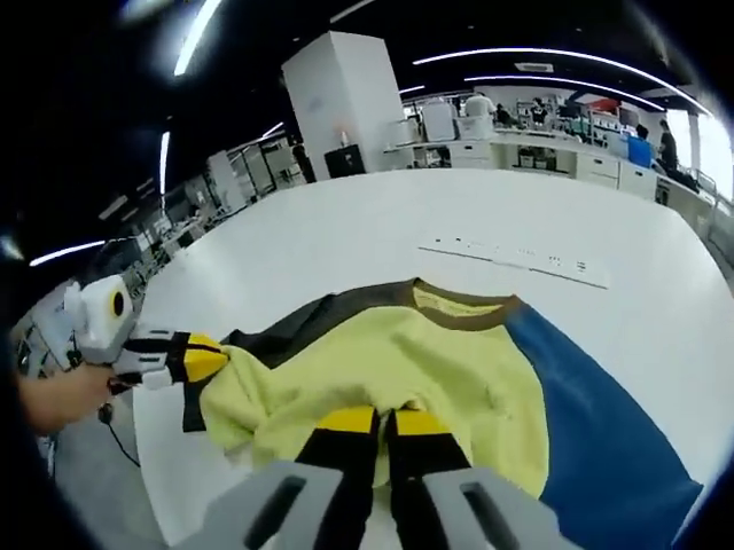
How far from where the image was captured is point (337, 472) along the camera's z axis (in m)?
0.056

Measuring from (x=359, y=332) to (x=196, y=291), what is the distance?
1.766ft

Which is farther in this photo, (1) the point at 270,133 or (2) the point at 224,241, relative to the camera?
(1) the point at 270,133

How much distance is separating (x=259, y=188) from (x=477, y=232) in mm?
6372

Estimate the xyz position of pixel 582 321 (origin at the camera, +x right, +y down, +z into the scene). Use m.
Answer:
(0.219, 0.029, 0.192)

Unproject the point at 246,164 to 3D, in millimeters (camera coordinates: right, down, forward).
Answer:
(-3385, -3323, 4840)

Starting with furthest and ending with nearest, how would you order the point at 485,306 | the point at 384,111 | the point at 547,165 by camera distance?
the point at 547,165 → the point at 384,111 → the point at 485,306

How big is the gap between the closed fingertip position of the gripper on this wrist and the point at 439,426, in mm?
42

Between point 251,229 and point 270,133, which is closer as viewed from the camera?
point 251,229

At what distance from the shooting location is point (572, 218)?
1.177 ft

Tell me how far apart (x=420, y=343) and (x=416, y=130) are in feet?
8.227

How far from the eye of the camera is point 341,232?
0.526 meters

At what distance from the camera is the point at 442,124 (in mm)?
1716

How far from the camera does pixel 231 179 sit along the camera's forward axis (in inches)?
185.42

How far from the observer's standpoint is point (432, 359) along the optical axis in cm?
19.8

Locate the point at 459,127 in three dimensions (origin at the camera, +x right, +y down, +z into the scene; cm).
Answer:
(70.6, -146.5, 166.9)

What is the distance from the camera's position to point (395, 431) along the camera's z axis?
8.9 centimetres

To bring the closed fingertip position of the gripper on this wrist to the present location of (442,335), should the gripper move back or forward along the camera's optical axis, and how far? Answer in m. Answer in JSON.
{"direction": "forward", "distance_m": 0.094}

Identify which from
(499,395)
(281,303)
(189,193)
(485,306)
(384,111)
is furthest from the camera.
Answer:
(189,193)

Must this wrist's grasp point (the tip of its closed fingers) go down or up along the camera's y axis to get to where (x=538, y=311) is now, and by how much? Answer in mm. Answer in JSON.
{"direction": "up", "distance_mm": 37}

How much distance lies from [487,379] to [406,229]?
0.345 meters

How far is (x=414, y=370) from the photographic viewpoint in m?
0.199

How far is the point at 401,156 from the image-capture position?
2.498 metres

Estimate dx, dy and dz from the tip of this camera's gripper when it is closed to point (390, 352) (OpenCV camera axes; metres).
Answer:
(0.000, -0.001, 0.096)

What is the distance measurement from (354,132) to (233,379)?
2.593 meters

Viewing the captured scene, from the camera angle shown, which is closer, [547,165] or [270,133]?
[547,165]

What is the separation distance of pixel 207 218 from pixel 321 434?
630.4 cm
